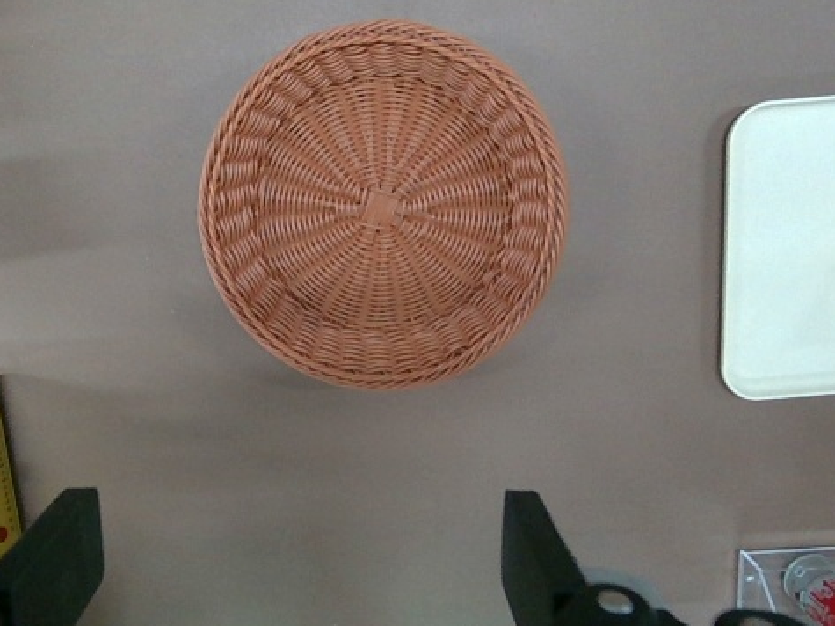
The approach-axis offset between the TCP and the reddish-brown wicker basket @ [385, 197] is 0.43 metres.
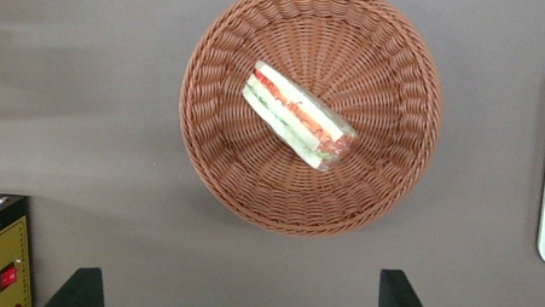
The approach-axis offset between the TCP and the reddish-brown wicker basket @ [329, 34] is 0.41 metres.
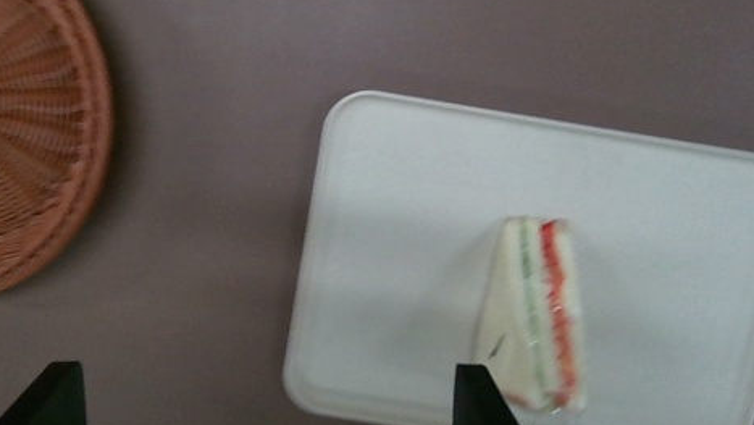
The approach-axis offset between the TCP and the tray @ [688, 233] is 0.32 metres.
